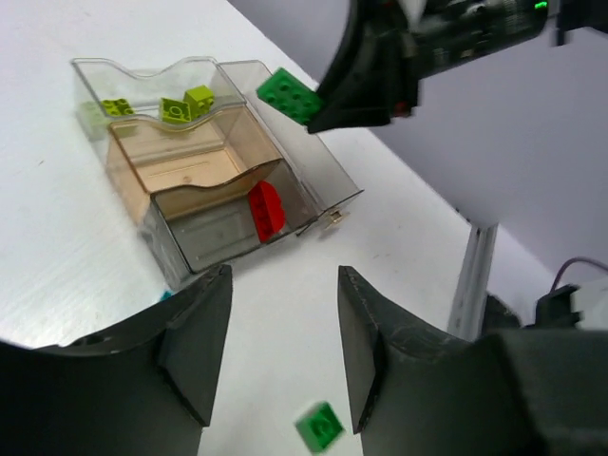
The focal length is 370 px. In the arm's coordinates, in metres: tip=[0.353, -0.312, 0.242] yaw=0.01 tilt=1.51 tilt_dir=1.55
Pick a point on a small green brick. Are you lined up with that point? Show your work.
Small green brick: pixel (283, 92)
Going straight down, the gripper lands at: (159, 386)
Gap right in the picture ≈ 0.021 m
Gap up in the picture ≈ 0.208 m
Picture right, in the arm's axes = (cos(yaw), sin(yaw)) = (cos(0.01), sin(0.01)) = (1.000, 0.010)
Picture up, in the arm's axes = (-sin(yaw), cos(yaw)) = (-0.010, 1.000)
Move = gap right · picture right + gap up · picture up = 0.021 · (1.000, 0.010) + 0.208 · (-0.010, 1.000) = (0.019, 0.208) m
New position = tip + move = (0.353, -0.312) + (0.019, 0.208) = (0.372, -0.104) m
Distance to move = √(0.019² + 0.208²) = 0.209 m
Lined up (within 0.02 m)? 0.209 ≥ 0.02, so no
